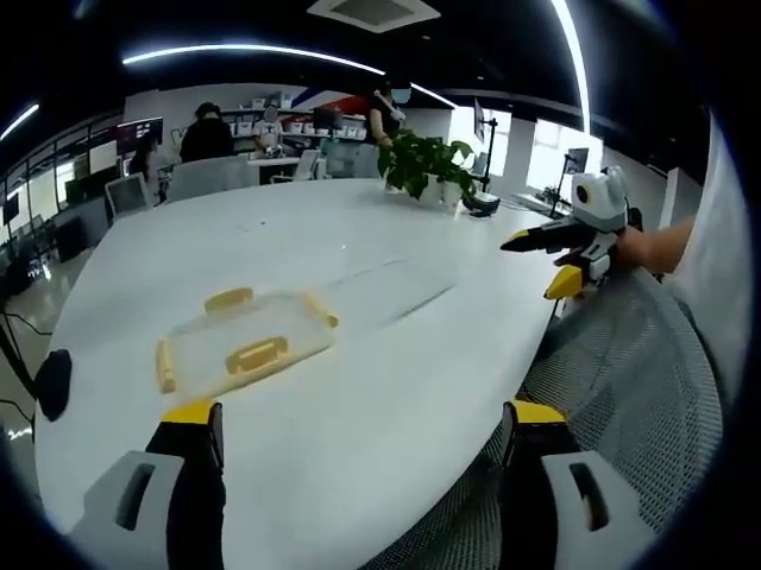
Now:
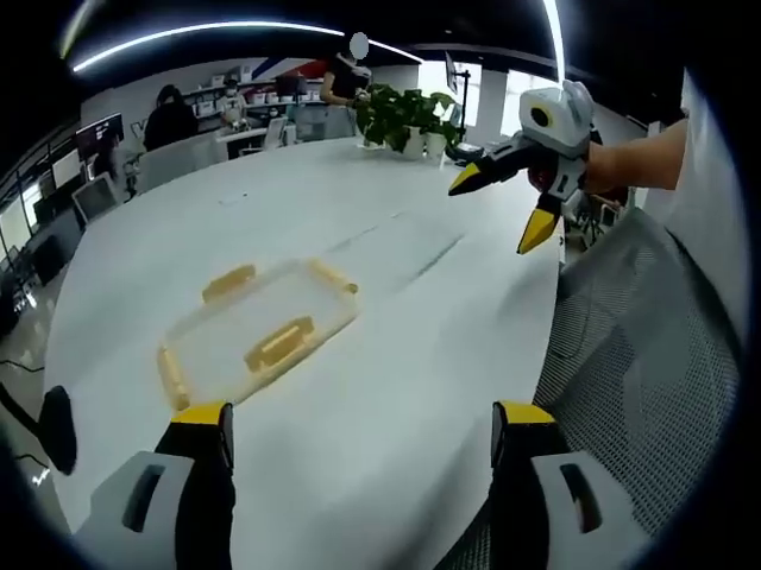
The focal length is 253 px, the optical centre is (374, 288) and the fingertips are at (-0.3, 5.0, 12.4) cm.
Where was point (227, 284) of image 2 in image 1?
[227, 300]
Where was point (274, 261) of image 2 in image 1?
[272, 288]
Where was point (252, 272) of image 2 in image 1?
[250, 294]
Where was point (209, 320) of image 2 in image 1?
[207, 327]
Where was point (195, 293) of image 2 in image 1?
[198, 303]
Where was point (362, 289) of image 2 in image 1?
[341, 323]
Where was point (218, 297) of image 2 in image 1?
[218, 310]
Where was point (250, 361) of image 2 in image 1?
[229, 364]
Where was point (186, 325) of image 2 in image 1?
[186, 328]
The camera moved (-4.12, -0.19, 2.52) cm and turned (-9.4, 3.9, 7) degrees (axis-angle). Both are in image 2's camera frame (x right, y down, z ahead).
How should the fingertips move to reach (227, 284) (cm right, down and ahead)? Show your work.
Match in image 1: (227, 300)
Lens distortion: too large to triangulate
Estimated depth ≈ 21.4 cm
Right of the camera ≈ -14.2 cm
Down from the camera ≈ -0.4 cm
Offset = (right, down, depth) - fingertips = (-14.2, -0.4, 21.4) - (-0.3, 5.0, 12.4) = (-13.9, -5.4, 9.0) cm
Between the fingers? no
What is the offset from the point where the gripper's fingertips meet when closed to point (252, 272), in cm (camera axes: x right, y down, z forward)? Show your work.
Match in image 1: (250, 294)
Lens distortion: too large to triangulate
Estimated depth ≈ 23.1 cm
Right of the camera ≈ -12.2 cm
Down from the camera ≈ -1.6 cm
Offset = (right, down, depth) - fingertips = (-12.2, -1.6, 23.1) - (-0.3, 5.0, 12.4) = (-11.9, -6.6, 10.7) cm
Between the fingers? no
